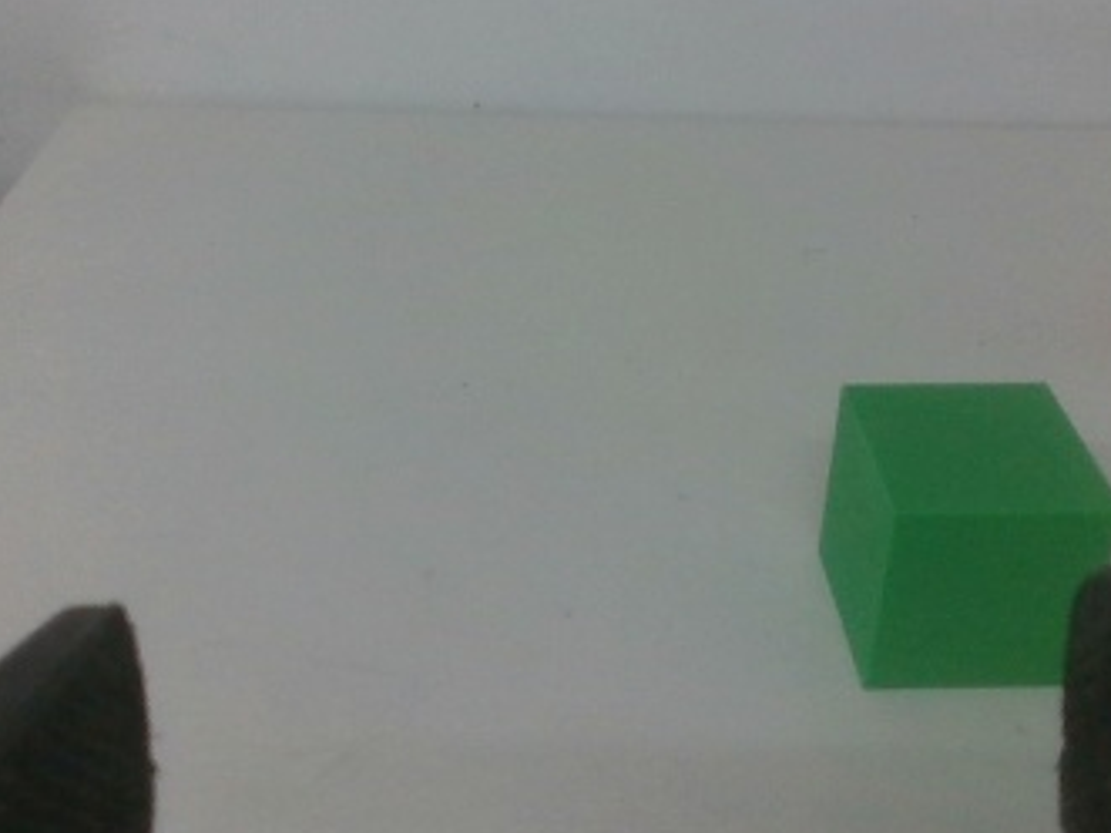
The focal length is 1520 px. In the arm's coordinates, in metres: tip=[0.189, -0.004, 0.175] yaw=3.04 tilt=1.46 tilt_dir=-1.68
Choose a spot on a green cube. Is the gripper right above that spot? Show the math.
Green cube: at (968, 529)
Going straight down, the gripper lands: below the image
Offset right in the image ~ 0.087 m
Offset up in the image ~ 0.178 m
Image right, in the arm's axes = (cos(yaw), sin(yaw)) = (cos(3.04), sin(3.04)) = (-0.995, 0.101)
Image up, in the arm's axes = (-sin(yaw), cos(yaw)) = (-0.101, -0.995)
Move = offset right * image right + offset up * image up = 0.087 * (-0.995, 0.101) + 0.178 * (-0.101, -0.995) = (-0.105, -0.168) m
Goal = tip + move = (0.189, -0.004) + (-0.105, -0.168) = (0.084, -0.172) m
Length of the move = sqrt((-0.105)**2 + (-0.168)**2) = 0.198 m
Lined up (within 0.02 m)? 0.198 >= 0.02, so no
